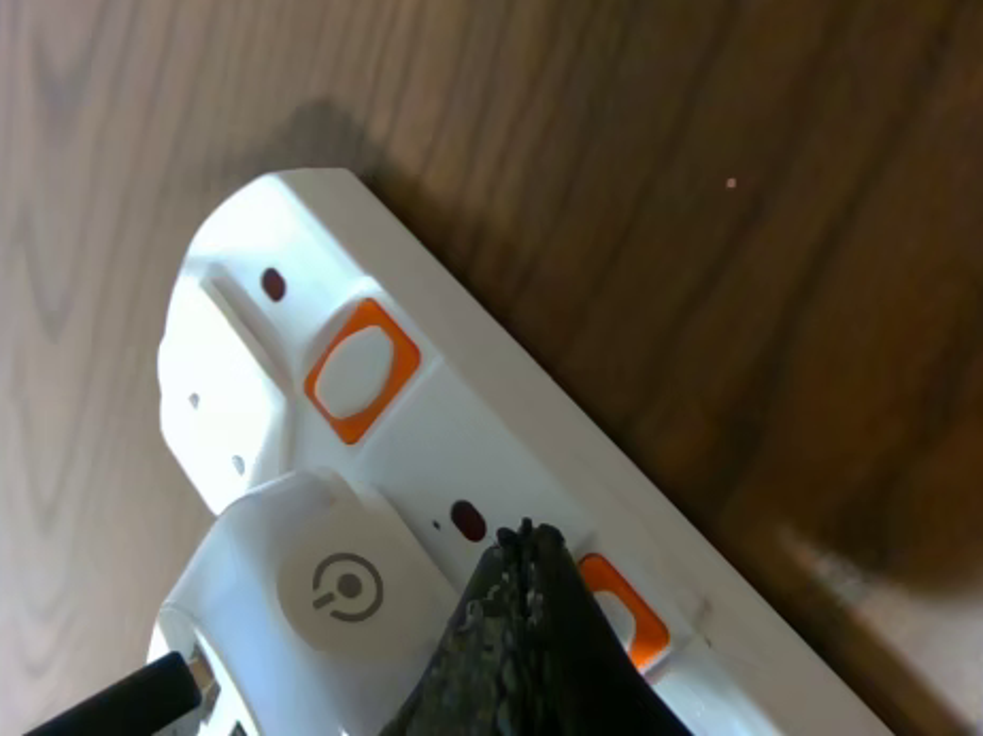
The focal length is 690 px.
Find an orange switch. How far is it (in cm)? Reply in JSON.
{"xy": [643, 630], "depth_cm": 9.3}
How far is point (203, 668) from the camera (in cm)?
8.9
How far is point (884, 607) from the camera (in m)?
0.09
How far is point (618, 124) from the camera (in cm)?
10.2
